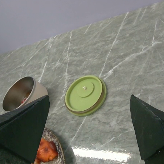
### The green lid at (84, 95) or pixel (82, 34), which one's closer?
the green lid at (84, 95)

### Depth to pixel (96, 79), please.
roughly 14.4 inches

### Which one is farther, camera-wise: pixel (142, 59) or pixel (31, 132)?
pixel (142, 59)

### I want to know how far pixel (114, 42) is from the camera.
roughly 17.2 inches

### How far would I have to move to get from the green lid at (84, 95) to pixel (159, 42) in a straight line?
roughly 9.3 inches

### Could you work out the distance between pixel (96, 79) and pixel (142, 59)?
roughly 5.0 inches

